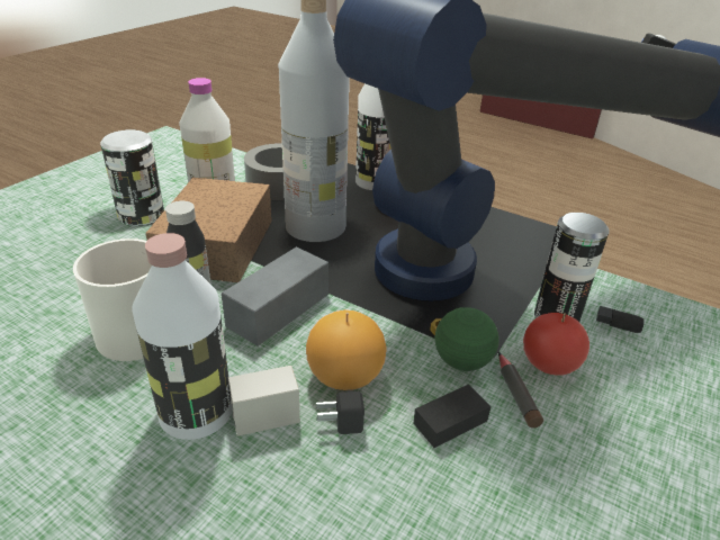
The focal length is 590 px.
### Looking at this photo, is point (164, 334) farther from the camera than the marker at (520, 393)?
no

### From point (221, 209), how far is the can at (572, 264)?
0.438m

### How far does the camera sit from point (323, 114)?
About 0.722m.

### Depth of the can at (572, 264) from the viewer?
The depth is 0.630m.

